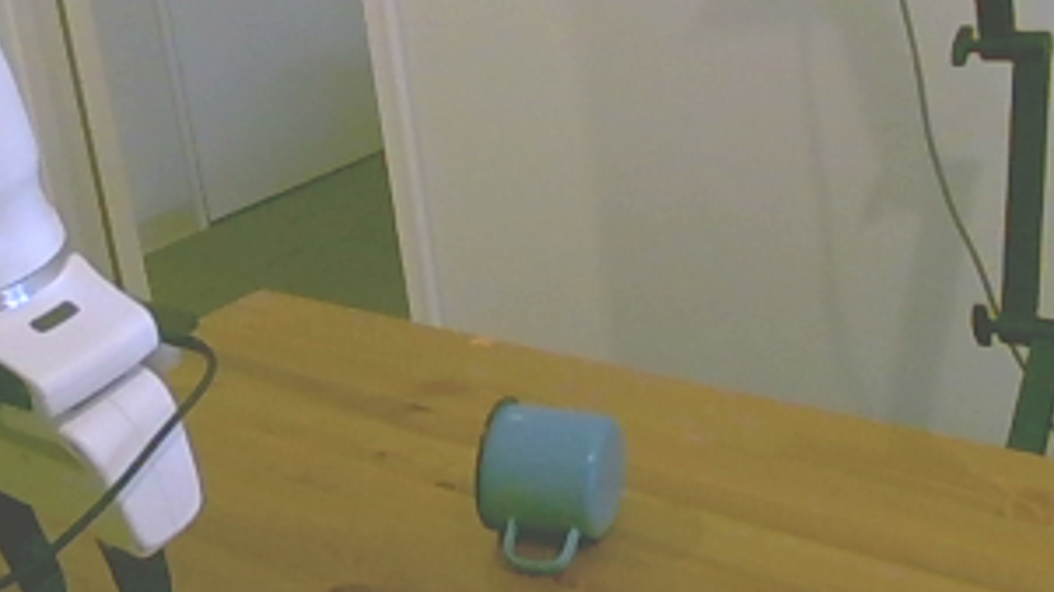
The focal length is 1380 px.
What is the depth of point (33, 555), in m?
0.725
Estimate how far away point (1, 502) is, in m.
0.707
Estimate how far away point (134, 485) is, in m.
0.596
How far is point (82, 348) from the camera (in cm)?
59.2
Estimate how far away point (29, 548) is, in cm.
72.3
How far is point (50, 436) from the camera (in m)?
0.627
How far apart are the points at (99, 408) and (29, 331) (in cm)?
4.6
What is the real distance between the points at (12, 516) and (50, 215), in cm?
18.7
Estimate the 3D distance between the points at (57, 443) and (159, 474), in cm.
5.5
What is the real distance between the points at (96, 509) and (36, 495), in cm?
5.0
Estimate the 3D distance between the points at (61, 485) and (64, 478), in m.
0.007
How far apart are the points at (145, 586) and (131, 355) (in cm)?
13.5
